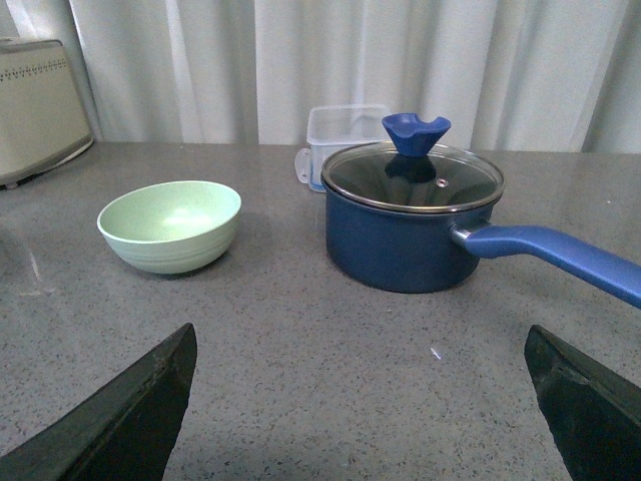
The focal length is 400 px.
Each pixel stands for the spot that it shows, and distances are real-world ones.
[request] I'm wondering how far pixel x=344, y=132 is from pixel x=401, y=88. Answer in a sentence.
[reply] A string stretched from pixel x=401, y=88 to pixel x=344, y=132 would measure 12.5 cm.
[request] I'm wondering how far pixel x=568, y=295 is from pixel x=424, y=238. Answer in a sentence.
[reply] A string stretched from pixel x=424, y=238 to pixel x=568, y=295 would measure 15.5 cm.
[request] I'm wondering how far pixel x=554, y=89 is from pixel x=414, y=413. Answer in a sentence.
[reply] A string stretched from pixel x=414, y=413 to pixel x=554, y=89 would measure 65.1 cm.
[request] Let me know how far beyond pixel x=414, y=413 pixel x=401, y=88 sits along the viewing direction. Tell me briefly.
[reply] Relative to pixel x=414, y=413, pixel x=401, y=88 is further back by 42.8 cm.
[request] Tell me how far into the scene pixel x=554, y=89 sits, measured from the camera. Tell me briefly.
[reply] Pixel x=554, y=89 is at a depth of 67.0 cm.
[request] Is pixel x=518, y=164 at a shallower depth than pixel x=568, y=295? Return a boolean.
[reply] False
[request] Say the depth of pixel x=424, y=238. Tell me briefly.
[reply] Pixel x=424, y=238 has a depth from the camera of 32.5 cm.
